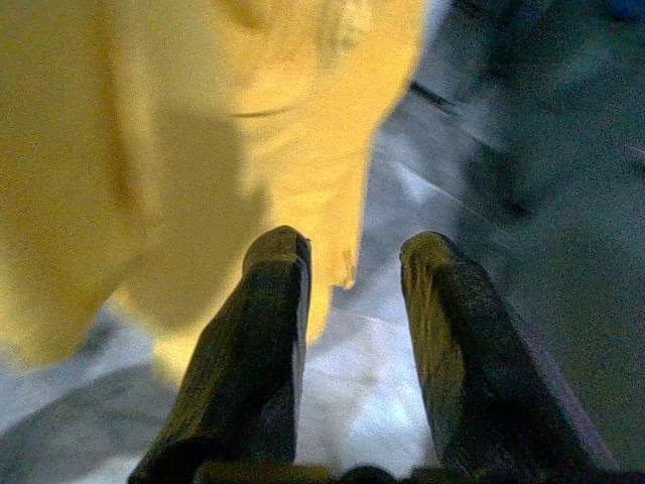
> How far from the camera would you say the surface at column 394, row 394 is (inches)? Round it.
I'd say 29 inches.
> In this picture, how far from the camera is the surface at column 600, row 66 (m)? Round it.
Around 0.86 meters.
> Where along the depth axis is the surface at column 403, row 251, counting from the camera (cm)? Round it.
That's 10 centimeters.
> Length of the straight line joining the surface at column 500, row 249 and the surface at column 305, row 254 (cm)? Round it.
Around 102 centimeters.
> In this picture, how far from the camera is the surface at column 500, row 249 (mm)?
I'd say 1006 millimeters.
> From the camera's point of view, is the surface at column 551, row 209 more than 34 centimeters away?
yep
